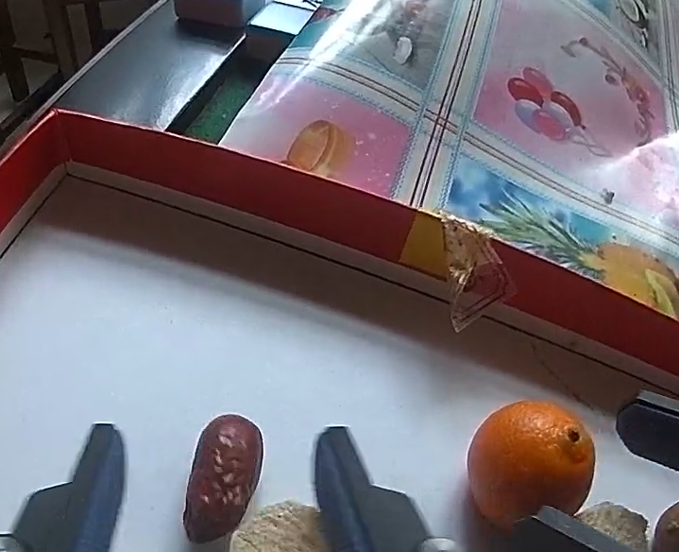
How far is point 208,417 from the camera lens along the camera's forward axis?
149mm

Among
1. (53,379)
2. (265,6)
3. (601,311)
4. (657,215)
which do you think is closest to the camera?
(53,379)

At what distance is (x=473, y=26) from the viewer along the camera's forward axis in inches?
10.63

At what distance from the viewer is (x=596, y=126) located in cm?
27.9

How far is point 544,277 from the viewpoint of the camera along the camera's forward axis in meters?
0.177

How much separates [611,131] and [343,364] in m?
0.212

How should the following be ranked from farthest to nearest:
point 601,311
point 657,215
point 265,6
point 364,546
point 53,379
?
point 265,6 → point 657,215 → point 601,311 → point 53,379 → point 364,546

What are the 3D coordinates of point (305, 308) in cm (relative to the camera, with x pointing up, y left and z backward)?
(-1.0, 1.0, -17.6)

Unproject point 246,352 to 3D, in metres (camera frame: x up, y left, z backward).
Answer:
(-0.022, 0.026, -0.163)

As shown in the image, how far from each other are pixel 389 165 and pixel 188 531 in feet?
0.511

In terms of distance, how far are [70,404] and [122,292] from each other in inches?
1.56

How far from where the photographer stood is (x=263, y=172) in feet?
0.582

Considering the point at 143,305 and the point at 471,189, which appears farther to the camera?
the point at 471,189

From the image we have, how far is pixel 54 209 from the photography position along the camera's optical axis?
0.181 meters

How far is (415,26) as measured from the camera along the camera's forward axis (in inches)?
10.19

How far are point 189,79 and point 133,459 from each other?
0.578ft

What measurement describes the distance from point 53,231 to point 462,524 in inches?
6.14

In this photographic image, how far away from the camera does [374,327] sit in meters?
0.177

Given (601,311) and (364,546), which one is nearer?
(364,546)

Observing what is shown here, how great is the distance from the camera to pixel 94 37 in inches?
44.06

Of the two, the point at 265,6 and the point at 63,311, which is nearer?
the point at 63,311

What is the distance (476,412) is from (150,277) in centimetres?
10.7

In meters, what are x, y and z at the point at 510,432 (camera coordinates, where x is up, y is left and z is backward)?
(-0.037, -0.042, -0.133)
